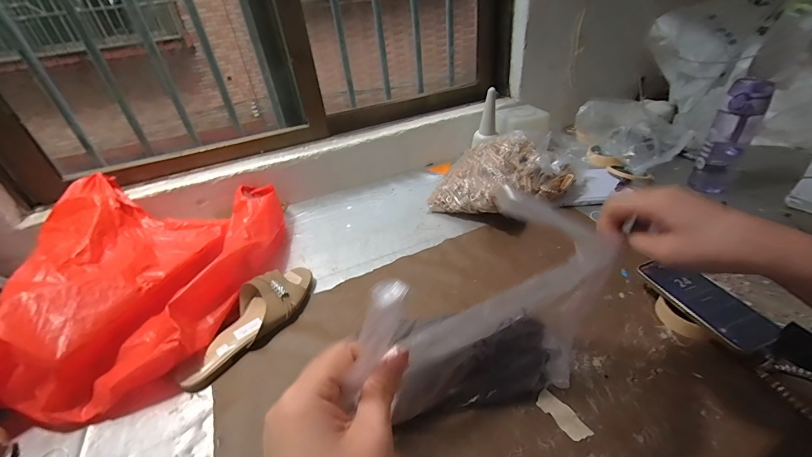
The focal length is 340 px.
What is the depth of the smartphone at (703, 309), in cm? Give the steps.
Edge pixels: (644, 262), (767, 345)
Real size parallel to the image plane ≈ 20.2 cm
Size in pixels = √((767 - 644)² + (345 - 262)²) = 148 px
Depth = focal length × real size / size in pixels = 340 × 20.2 / 148 = 46.4 cm
